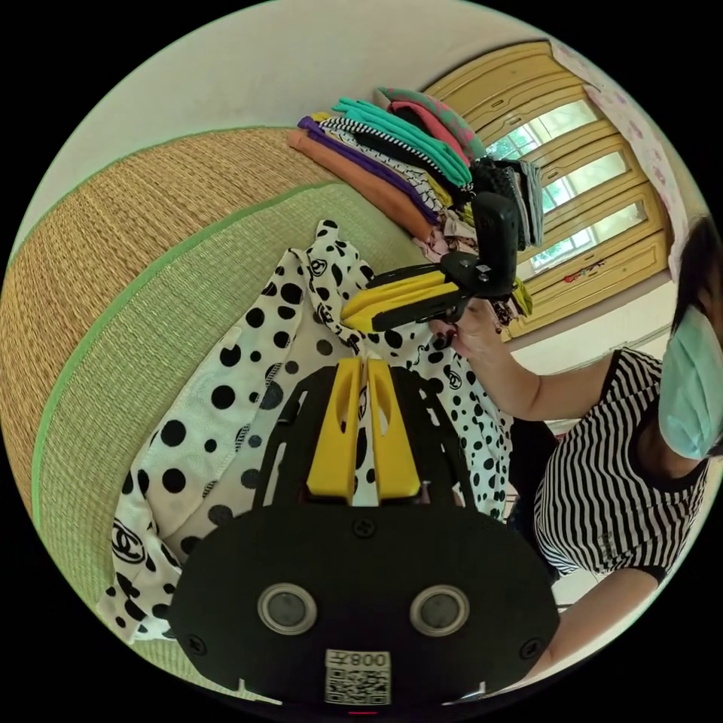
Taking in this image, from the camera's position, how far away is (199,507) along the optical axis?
0.128 metres

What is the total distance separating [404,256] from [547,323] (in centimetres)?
200.5

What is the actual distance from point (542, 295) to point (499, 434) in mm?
1735

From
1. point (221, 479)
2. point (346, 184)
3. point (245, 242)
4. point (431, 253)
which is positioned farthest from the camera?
point (431, 253)

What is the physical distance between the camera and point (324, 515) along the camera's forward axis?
0.162 ft

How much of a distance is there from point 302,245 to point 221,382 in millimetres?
242

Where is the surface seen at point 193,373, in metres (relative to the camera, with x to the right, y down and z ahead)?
(-0.165, 0.007, 0.164)

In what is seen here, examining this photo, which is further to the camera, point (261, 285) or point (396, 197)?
point (396, 197)

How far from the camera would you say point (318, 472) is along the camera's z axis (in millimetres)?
66

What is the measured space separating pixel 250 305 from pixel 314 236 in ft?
0.612

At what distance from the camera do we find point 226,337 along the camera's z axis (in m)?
0.192

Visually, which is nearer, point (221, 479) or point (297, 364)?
point (221, 479)

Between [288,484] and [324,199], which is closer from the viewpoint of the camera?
[288,484]

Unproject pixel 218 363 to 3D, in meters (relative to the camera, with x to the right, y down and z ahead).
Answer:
(-0.144, -0.003, 0.181)

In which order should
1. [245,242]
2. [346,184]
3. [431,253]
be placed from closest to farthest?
[245,242] < [346,184] < [431,253]

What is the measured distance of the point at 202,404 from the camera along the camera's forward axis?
0.160 metres

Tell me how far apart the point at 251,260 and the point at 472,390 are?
52.5 centimetres

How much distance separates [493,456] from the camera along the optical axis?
44.4 centimetres

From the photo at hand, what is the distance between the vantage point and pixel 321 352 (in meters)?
0.265

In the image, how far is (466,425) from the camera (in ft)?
1.384

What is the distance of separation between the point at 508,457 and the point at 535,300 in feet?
5.730

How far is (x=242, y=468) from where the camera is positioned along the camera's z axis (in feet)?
0.554

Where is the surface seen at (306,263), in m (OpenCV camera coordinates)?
(-0.083, -0.146, 0.273)
